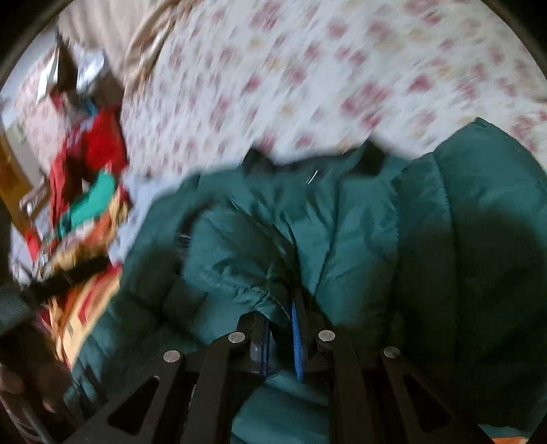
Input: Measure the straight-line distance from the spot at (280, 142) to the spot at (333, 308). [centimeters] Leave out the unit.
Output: 25.5
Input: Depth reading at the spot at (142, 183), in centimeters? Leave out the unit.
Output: 43.1
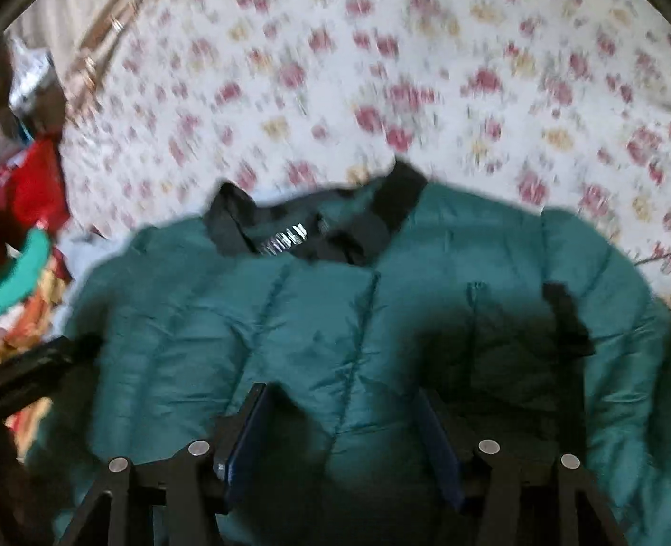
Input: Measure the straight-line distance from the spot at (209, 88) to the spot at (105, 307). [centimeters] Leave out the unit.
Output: 26.7
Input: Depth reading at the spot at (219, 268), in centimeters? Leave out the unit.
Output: 18.3
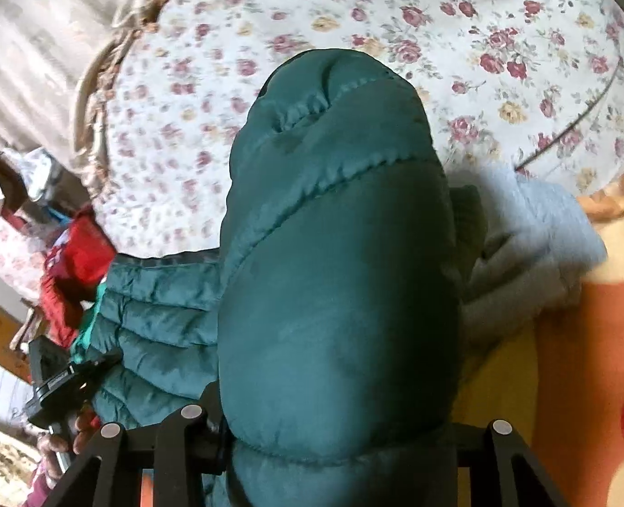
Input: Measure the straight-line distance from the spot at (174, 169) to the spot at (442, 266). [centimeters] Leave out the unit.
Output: 52.4
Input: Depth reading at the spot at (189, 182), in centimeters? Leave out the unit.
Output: 46.1
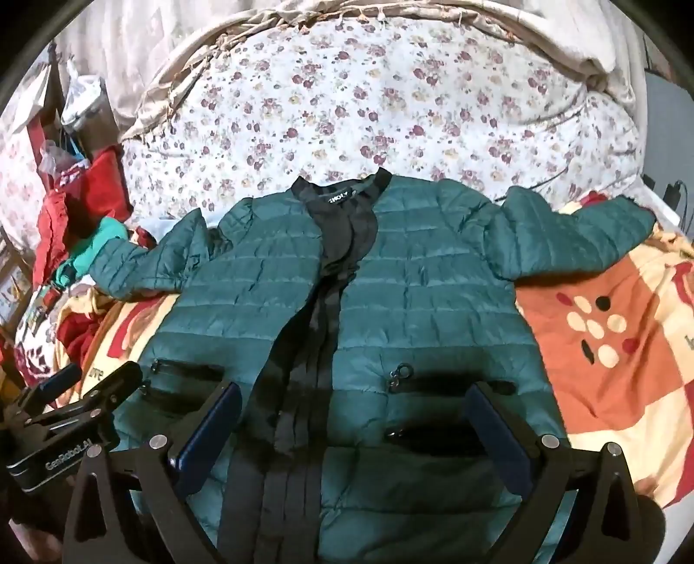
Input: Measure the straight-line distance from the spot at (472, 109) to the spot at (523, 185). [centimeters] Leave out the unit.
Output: 19.3
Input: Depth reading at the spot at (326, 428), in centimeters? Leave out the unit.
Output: 19.3
